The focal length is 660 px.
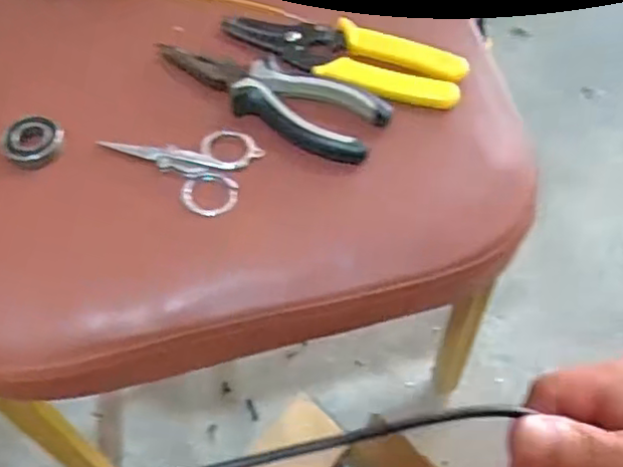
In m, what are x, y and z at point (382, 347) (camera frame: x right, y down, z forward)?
(0.084, 0.137, 0.783)

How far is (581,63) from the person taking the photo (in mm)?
983

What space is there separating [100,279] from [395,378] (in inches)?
19.39

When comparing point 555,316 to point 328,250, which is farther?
point 555,316

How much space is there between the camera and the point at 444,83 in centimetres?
40.7

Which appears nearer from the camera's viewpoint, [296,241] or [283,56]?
[296,241]

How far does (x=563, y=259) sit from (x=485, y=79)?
49.9cm

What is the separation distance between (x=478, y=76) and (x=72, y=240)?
267 mm

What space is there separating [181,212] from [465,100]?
0.614 ft

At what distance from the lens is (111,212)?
1.256ft

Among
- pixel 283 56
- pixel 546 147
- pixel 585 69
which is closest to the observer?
pixel 283 56

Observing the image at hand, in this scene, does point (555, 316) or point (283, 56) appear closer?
point (283, 56)

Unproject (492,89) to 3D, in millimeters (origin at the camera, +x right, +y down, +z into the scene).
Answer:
(114, -91, 416)

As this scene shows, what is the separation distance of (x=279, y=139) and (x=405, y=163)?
77mm

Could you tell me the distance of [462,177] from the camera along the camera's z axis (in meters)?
0.388

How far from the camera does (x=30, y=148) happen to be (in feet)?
1.251

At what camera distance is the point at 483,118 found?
1.324 ft

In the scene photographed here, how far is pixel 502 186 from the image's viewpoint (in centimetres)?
38.7

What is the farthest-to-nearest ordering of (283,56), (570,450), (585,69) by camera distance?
(585,69) > (283,56) > (570,450)

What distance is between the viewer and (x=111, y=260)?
37.5 centimetres

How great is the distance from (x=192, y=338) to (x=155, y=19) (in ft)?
0.737

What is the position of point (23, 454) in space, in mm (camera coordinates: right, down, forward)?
(-333, 256, 757)

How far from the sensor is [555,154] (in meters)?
0.875
